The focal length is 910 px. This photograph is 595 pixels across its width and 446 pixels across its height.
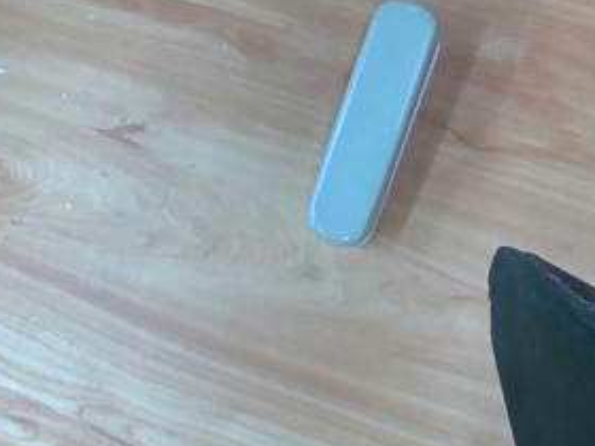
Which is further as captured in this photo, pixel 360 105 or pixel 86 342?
pixel 86 342

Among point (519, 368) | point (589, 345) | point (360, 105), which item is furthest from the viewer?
point (360, 105)

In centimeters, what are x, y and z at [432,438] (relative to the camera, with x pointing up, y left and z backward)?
(-9.2, -5.7, -40.6)

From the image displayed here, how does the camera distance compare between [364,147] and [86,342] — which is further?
[86,342]

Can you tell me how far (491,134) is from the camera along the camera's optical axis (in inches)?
16.18

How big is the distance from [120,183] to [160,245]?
1.40 inches

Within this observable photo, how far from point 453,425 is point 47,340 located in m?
0.19

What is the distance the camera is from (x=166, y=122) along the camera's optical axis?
1.403ft

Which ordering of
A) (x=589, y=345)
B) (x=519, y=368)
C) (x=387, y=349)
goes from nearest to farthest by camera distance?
(x=589, y=345)
(x=519, y=368)
(x=387, y=349)

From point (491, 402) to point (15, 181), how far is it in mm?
241

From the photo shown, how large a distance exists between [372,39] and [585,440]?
277 mm

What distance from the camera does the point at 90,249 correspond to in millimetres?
428

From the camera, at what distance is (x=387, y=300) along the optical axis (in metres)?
0.41

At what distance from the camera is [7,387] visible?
42.8 centimetres

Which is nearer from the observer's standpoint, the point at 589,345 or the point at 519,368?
the point at 589,345

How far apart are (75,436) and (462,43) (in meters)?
0.25

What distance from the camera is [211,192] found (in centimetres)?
42.3

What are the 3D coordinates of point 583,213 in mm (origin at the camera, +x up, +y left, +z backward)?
(5, -122, -405)

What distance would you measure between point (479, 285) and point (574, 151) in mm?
72

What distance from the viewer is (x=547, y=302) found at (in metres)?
0.12

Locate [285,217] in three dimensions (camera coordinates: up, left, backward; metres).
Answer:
(0.003, 0.006, -0.419)

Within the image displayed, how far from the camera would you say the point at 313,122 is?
420 millimetres

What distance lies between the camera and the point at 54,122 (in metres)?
0.43
